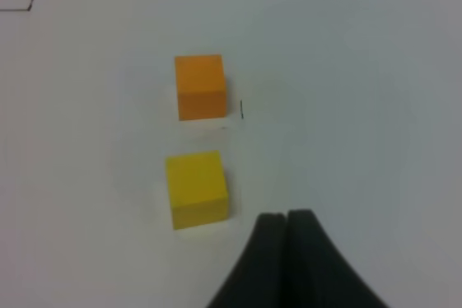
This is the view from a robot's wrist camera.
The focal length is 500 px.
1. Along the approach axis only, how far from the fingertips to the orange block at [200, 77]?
around 30.3 centimeters
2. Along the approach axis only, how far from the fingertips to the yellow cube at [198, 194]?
around 21.0 centimeters
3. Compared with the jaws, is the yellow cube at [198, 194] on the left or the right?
left
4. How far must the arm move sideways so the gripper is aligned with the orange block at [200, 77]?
4.8 centimeters left
